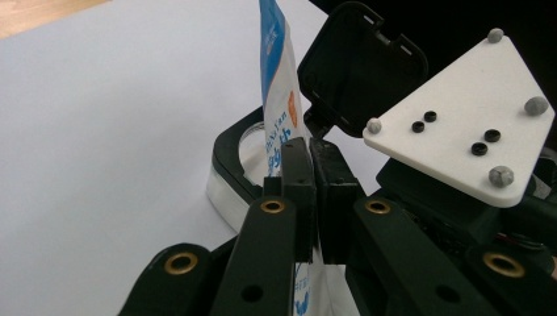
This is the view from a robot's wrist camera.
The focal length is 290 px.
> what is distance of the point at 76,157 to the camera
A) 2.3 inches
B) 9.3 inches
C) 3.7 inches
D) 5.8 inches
B
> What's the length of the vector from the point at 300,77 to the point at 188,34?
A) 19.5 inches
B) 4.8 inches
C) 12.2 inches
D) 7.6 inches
D
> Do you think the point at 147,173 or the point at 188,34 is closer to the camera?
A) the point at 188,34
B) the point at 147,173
B
